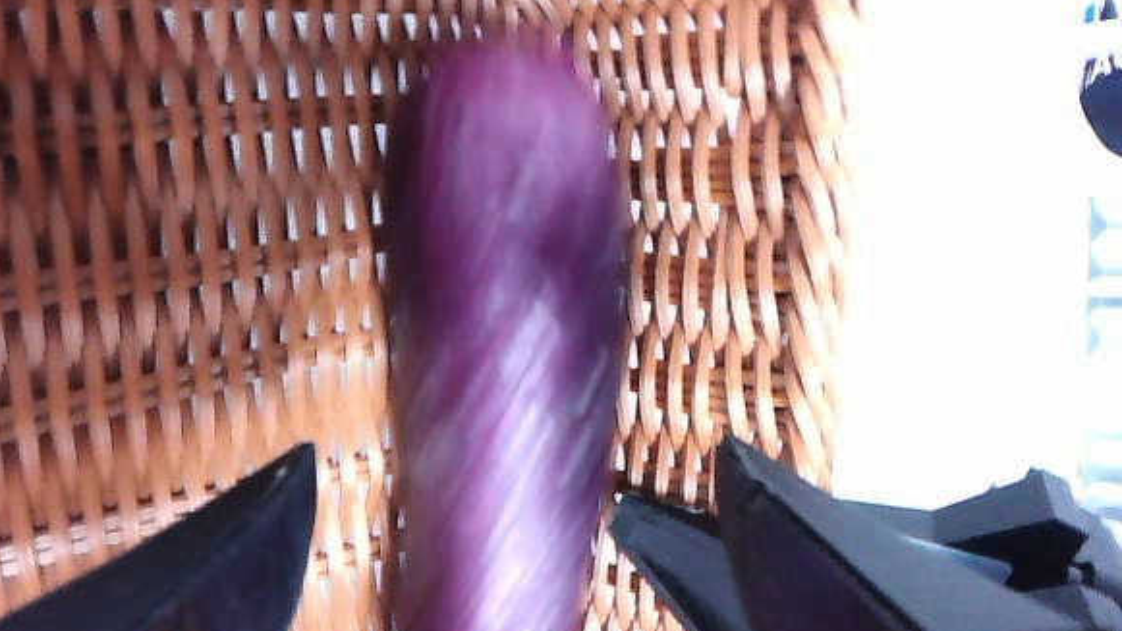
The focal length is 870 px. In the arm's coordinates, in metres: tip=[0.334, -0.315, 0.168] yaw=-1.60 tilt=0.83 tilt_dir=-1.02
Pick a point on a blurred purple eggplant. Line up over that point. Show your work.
Blurred purple eggplant: pixel (504, 404)
Where the gripper would land: (518, 468)
Error right in the image ≈ 0.018 m
Error up in the image ≈ 0.008 m
Image right, in the arm's axes = (cos(yaw), sin(yaw)) = (cos(-1.60), sin(-1.60)) = (-0.029, -1.000)
Image up, in the arm's axes = (-sin(yaw), cos(yaw)) = (1.000, -0.029)
Move = error right · image right + error up · image up = 0.018 · (-0.029, -1.000) + 0.008 · (1.000, -0.029) = (0.007, -0.018) m
Goal = tip + move = (0.334, -0.315) + (0.007, -0.018) = (0.341, -0.333) m
Length of the move = √(0.007² + (-0.018)²) = 0.019 m
Lined up before moving (within 0.02 m)? 0.019 < 0.02, so yes
